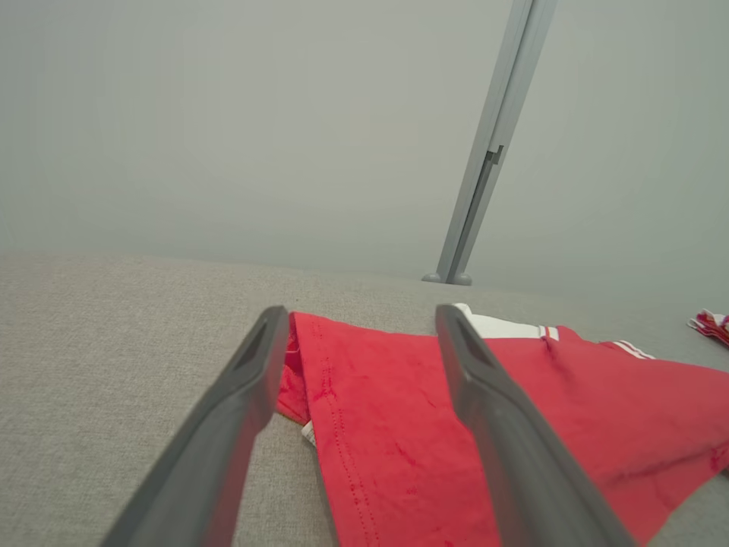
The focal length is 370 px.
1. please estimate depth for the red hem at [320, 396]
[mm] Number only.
221
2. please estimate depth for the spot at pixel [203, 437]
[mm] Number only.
66
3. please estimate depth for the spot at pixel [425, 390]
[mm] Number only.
241
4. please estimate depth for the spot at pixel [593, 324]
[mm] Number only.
418
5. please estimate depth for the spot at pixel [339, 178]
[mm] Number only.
657
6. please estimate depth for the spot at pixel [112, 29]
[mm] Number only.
508
